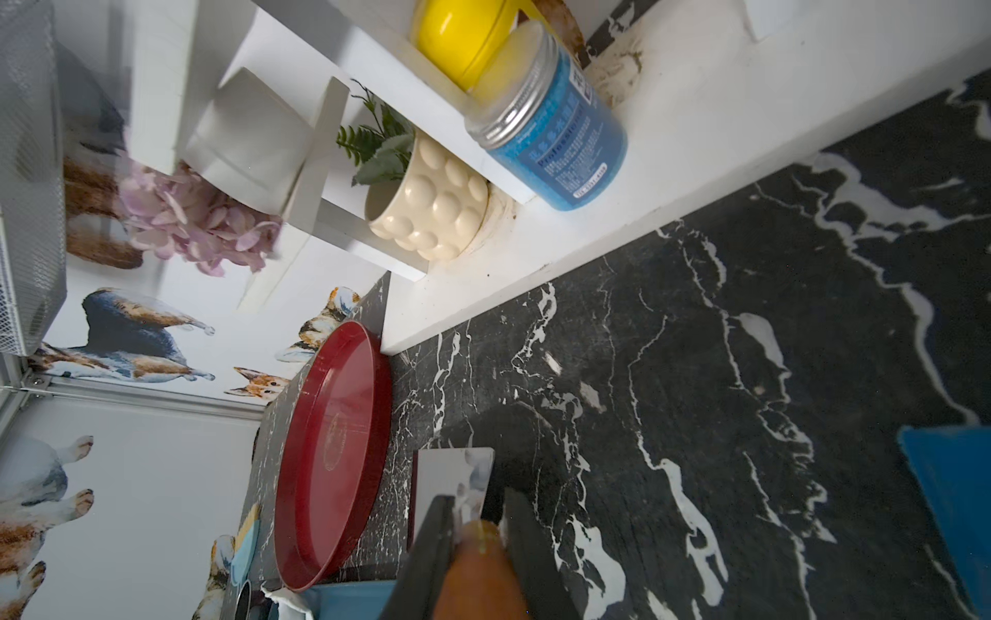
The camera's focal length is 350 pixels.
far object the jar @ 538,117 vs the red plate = The red plate
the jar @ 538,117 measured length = 9.8 cm
